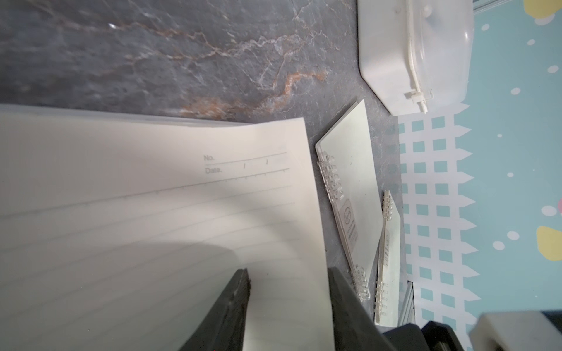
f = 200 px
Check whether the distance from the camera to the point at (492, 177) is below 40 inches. yes
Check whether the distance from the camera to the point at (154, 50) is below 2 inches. no
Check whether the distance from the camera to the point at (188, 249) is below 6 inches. yes
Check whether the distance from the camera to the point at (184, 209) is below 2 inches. no
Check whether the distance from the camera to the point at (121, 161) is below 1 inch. no
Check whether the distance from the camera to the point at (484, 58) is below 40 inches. yes
